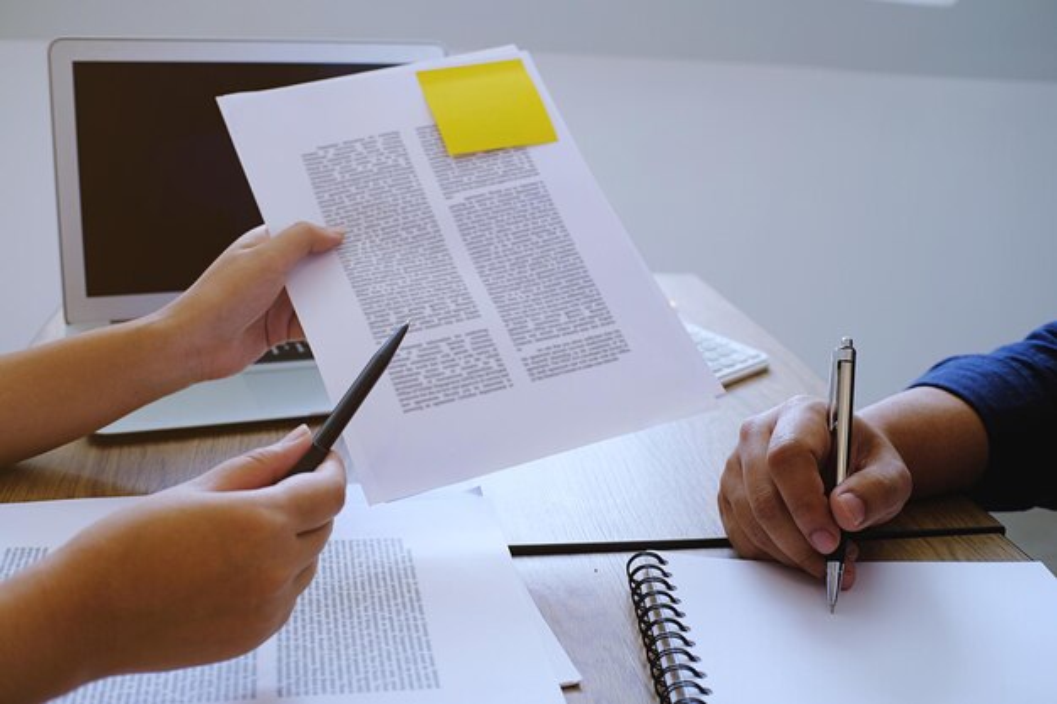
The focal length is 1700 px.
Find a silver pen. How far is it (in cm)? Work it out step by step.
Position in the image: (840, 449)
Endpoints: (833, 611), (843, 338)
Apparent span = √((843 − 833)² + (611 − 338)²) = 273 px
Real span ≈ 14.3 cm
Depth = focal length × real span / apparent span = 1700 × 14.3 / 273 = 89.0 cm
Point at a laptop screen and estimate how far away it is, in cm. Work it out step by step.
Position in the image: (164, 166)
Endpoints: (103, 294), (215, 64)
Apparent span = √((215 − 103)² + (294 − 64)²) = 256 px
Real span ≈ 17.2 cm
Depth = focal length × real span / apparent span = 1700 × 17.2 / 256 = 114.2 cm
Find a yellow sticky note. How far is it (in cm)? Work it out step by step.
Position in the image: (487, 107)
Endpoints: (422, 92), (552, 125)
Apparent span = √((552 − 422)² + (125 − 92)²) = 134 px
Real span ≈ 8.1 cm
Depth = focal length × real span / apparent span = 1700 × 8.1 / 134 = 102.8 cm
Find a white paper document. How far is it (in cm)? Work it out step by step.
Position in the image: (463, 281)
Endpoints: (230, 95), (622, 433)
Apparent span = √((622 − 230)² + (433 − 95)²) = 518 px
Real span ≈ 29.3 cm
Depth = focal length × real span / apparent span = 1700 × 29.3 / 518 = 96.2 cm
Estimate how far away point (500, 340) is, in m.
0.944
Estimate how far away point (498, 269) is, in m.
0.968
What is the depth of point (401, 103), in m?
1.016
